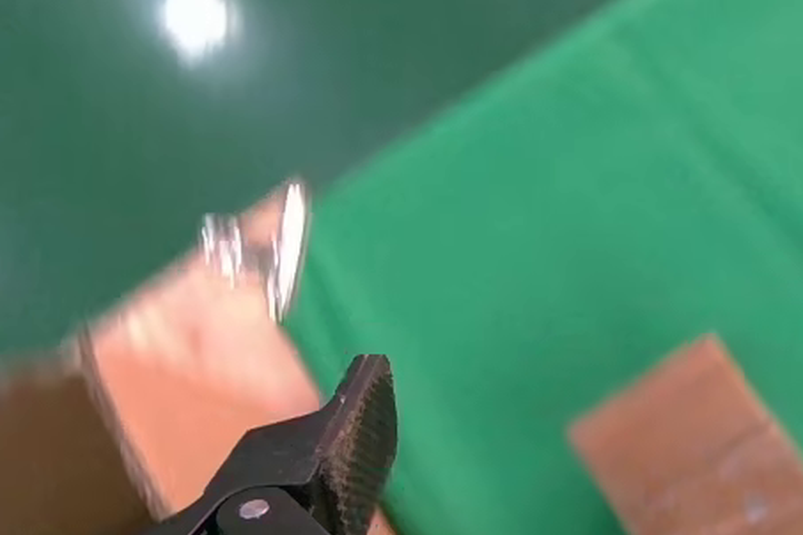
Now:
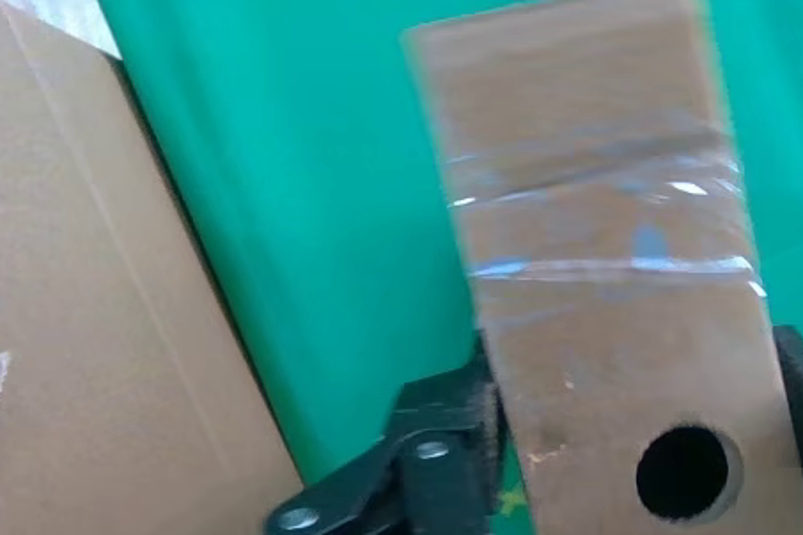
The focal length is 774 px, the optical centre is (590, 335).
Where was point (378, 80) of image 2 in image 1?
[525, 392]
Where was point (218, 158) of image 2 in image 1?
[416, 479]
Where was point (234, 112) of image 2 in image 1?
[423, 441]
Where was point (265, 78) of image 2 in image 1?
[442, 411]
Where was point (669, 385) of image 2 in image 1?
out of view
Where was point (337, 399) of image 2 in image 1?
out of view
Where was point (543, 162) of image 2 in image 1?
[698, 449]
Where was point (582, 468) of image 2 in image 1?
out of view
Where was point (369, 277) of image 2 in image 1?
out of view
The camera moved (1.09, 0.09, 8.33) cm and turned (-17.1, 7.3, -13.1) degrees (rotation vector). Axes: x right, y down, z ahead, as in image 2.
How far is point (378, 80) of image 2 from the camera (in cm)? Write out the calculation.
Match in image 1: (525, 392)
Lens distortion: small
Corrected for the turn = (525, 392) rotated by (17.1, -7.3, 13.1) degrees = (437, 129)
Disparity in x = 437 - 378 = 59 px
Pixels from centre = 437 - 590 = -153 px
Depth = (focal length · move right - pixels from centre · move ahead) / disparity = (774 · 1.09 - (-153) · 8.33) / 59 = (843.66 - (-1274.49)) / 59 = 2118.15 / 59 = 35.9 cm
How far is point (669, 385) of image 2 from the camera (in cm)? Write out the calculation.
Match in image 1: out of view, so can't triangulate
Depth ≈ 14.5 cm
